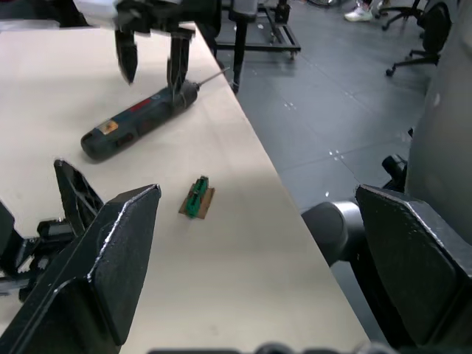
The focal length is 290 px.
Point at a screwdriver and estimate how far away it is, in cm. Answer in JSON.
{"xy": [108, 138], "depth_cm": 33.5}
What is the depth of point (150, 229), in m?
0.091
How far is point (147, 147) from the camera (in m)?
0.363
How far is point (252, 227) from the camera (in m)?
0.291
